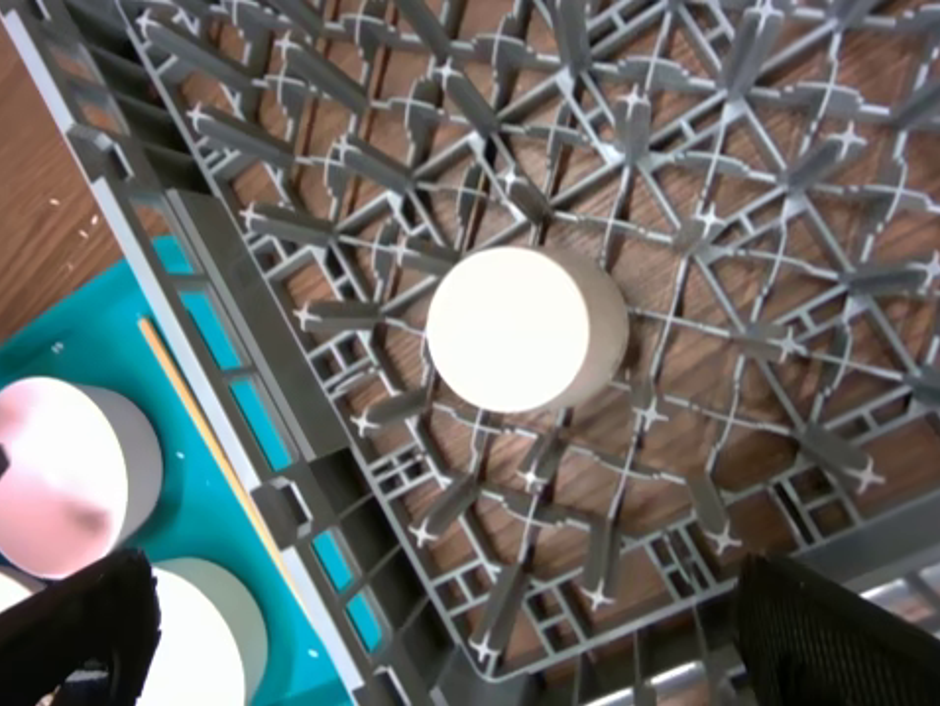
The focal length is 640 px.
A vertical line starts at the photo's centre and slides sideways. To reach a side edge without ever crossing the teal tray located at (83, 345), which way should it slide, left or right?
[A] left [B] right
[B] right
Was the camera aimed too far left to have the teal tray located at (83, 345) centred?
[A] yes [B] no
[B] no
